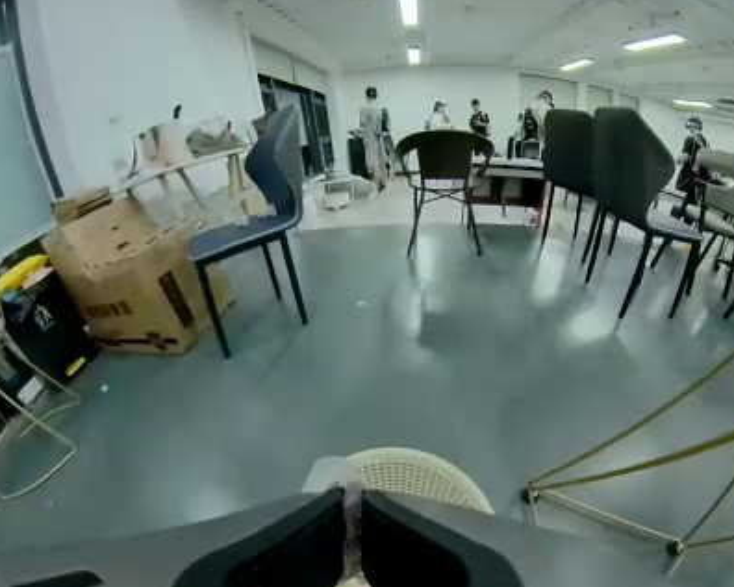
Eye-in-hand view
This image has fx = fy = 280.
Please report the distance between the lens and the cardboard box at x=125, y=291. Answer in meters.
0.95m
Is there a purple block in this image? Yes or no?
No
